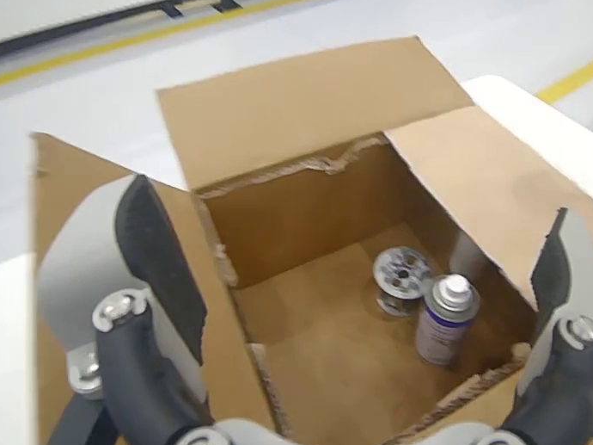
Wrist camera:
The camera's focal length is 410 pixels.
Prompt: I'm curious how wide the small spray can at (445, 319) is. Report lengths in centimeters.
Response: approximately 4.3 centimeters

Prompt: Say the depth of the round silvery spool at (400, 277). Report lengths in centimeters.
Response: approximately 40.2 centimeters

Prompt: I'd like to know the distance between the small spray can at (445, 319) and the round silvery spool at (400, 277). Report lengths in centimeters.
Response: approximately 7.9 centimeters

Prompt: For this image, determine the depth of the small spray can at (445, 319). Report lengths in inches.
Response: approximately 13.0 inches

